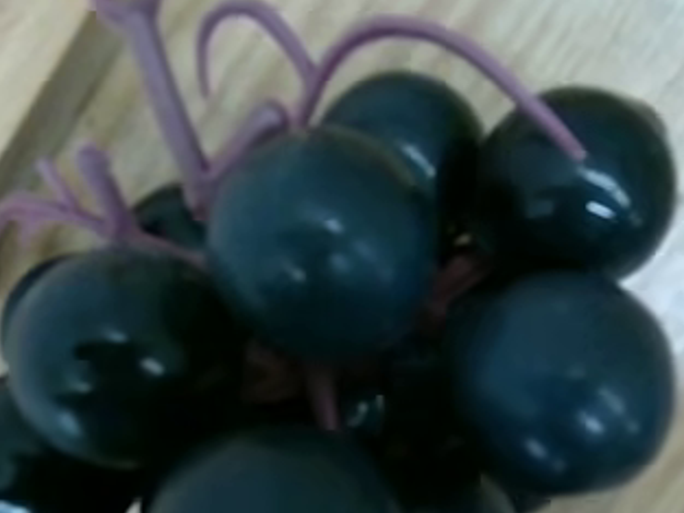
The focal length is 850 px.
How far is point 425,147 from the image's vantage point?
0.287 feet

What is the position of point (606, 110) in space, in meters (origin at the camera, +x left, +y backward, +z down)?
(-0.025, -0.081, -0.014)

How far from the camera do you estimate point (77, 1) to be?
105mm

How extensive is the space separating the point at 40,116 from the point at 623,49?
7.5 centimetres

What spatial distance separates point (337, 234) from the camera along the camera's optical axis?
0.231ft

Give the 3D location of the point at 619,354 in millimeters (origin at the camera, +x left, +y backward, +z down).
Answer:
(-25, -72, 9)

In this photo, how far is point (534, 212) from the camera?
0.080 metres

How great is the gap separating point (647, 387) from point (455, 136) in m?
0.033

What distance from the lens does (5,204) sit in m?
0.116

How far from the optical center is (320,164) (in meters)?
0.072

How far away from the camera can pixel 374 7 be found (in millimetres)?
114

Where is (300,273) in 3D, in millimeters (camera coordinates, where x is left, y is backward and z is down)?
(3, -71, 2)

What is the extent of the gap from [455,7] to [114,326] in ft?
0.211

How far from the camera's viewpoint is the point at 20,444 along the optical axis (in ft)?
0.266

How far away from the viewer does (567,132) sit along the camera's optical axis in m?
0.079
